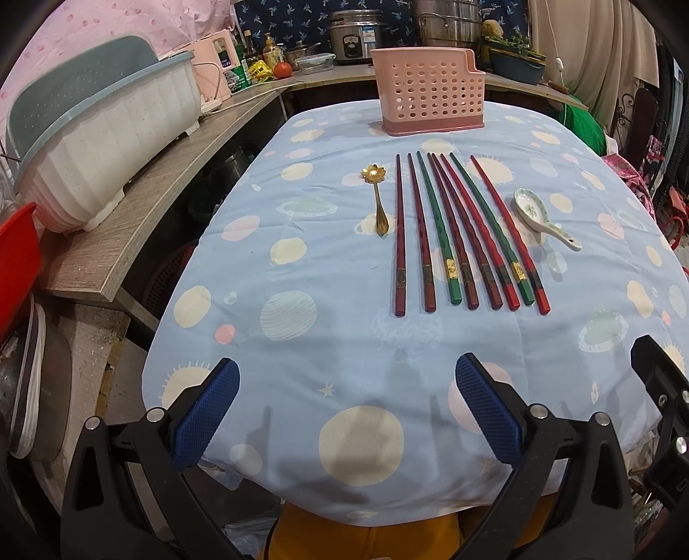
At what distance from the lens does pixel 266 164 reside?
1.228 ft

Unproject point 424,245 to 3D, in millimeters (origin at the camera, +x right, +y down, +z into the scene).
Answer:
(68, -29, 219)

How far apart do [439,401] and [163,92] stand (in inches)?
22.27

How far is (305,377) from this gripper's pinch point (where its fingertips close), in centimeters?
5.7

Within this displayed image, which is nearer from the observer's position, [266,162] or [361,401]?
[361,401]

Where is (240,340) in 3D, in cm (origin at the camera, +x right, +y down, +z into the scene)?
(-8.3, 4.8, 19.5)

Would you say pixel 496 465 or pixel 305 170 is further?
pixel 305 170

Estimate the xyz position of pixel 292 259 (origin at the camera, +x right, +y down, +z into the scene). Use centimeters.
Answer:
(-4.8, -1.8, 23.7)

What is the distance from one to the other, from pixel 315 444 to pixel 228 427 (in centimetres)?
6.5

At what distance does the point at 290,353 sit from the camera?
182 mm

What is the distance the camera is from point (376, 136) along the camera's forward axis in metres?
0.376

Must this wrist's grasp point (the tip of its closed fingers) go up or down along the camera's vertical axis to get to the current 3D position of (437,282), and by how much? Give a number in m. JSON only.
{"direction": "up", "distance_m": 0.032}

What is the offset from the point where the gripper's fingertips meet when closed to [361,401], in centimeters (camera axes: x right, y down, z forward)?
(1.0, 4.2, 2.4)

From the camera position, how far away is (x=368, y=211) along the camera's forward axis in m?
0.262

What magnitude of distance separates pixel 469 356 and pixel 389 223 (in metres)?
0.168

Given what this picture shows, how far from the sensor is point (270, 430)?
149 mm

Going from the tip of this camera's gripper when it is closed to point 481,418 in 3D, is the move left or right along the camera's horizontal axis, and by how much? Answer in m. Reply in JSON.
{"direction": "right", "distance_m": 0.052}

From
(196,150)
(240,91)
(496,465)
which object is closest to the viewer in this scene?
(496,465)

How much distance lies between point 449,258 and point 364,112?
16.63 inches

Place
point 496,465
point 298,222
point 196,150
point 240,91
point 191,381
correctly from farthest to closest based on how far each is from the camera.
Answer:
point 240,91
point 196,150
point 298,222
point 191,381
point 496,465

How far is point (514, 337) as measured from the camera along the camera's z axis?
158 millimetres

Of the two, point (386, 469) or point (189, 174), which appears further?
point (189, 174)

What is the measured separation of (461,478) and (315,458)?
9.0 cm

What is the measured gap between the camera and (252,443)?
144mm

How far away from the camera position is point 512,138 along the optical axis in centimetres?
33.1

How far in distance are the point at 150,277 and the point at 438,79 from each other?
0.740 meters

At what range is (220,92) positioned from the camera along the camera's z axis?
0.589 meters
